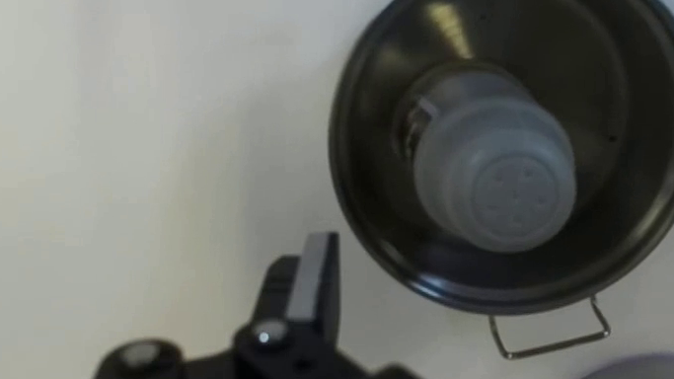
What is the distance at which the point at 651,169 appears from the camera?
200 mm

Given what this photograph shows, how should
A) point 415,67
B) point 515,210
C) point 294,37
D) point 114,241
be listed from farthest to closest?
point 114,241, point 294,37, point 415,67, point 515,210

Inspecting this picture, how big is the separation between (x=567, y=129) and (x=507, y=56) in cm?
2.9

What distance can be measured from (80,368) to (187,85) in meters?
0.10

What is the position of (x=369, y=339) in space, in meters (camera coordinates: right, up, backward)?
(0.011, -0.051, -0.247)

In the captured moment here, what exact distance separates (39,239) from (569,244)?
0.17 metres

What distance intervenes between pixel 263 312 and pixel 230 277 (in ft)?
0.38

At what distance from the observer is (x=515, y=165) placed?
0.482 feet

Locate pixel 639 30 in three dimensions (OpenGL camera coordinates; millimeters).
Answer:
(82, 43, -189)

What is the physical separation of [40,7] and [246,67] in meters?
0.06

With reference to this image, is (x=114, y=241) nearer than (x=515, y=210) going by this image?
No

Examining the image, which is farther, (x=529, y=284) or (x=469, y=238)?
(x=529, y=284)

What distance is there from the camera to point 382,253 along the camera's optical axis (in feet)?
0.64

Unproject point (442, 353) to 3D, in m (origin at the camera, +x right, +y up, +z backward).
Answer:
(0.036, -0.057, -0.247)

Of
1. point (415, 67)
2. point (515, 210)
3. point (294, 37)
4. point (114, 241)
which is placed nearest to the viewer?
point (515, 210)

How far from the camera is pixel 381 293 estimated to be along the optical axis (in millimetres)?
242

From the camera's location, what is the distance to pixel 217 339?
24.9 centimetres

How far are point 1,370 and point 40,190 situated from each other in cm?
6.7

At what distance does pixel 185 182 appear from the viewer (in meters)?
0.23

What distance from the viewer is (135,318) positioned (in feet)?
0.81

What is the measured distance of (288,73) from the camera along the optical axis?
222 millimetres

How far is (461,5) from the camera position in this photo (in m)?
0.19

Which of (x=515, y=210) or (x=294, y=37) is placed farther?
(x=294, y=37)
